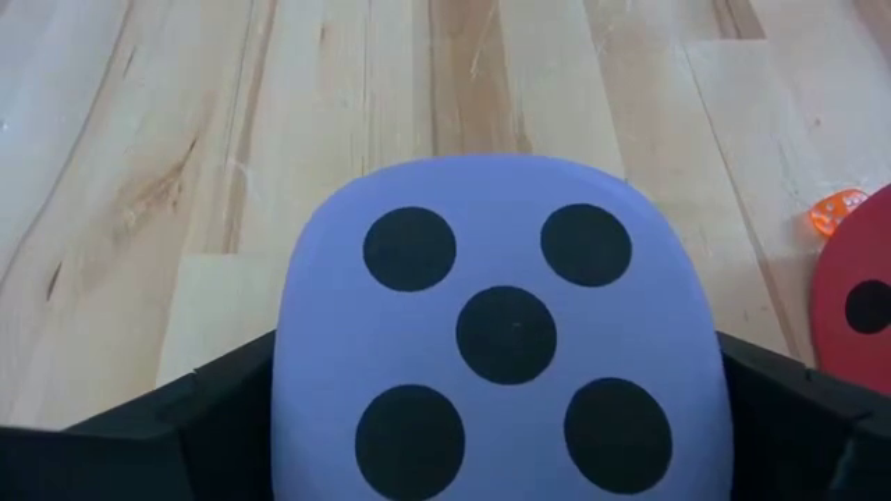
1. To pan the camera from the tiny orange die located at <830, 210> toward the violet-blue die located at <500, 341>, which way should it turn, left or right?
left
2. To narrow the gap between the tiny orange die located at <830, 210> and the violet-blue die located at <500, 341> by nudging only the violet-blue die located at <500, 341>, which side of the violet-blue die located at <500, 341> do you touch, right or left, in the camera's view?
left
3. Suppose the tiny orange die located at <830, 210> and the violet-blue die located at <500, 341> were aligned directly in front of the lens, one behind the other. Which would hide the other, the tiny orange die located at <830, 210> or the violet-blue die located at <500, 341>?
the violet-blue die
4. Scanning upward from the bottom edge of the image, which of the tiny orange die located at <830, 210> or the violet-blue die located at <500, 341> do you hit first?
the violet-blue die
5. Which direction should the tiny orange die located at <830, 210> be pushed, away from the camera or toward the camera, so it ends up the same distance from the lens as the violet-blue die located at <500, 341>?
toward the camera
